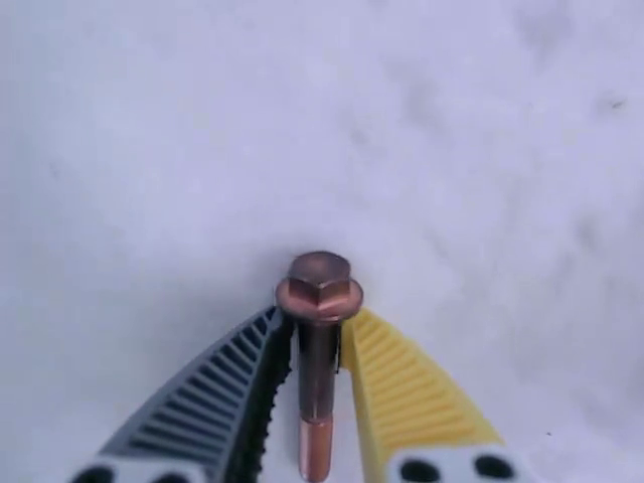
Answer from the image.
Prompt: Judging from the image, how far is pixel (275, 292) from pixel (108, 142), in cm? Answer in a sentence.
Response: Measured point to point, pixel (275, 292) and pixel (108, 142) are 5.4 cm apart.

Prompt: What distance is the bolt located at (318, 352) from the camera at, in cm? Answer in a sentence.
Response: The bolt located at (318, 352) lies at roughly 11.3 cm from the camera.

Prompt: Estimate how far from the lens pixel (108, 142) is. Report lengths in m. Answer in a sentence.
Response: Looking through the camera, pixel (108, 142) is about 0.107 m away.

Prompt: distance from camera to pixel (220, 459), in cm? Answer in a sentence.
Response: In camera coordinates, pixel (220, 459) has a depth of 7.8 cm.

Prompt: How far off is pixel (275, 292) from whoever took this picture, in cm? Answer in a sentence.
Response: Seen from the camera, pixel (275, 292) lies at a depth of 12.0 cm.

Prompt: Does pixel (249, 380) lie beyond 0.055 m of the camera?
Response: yes

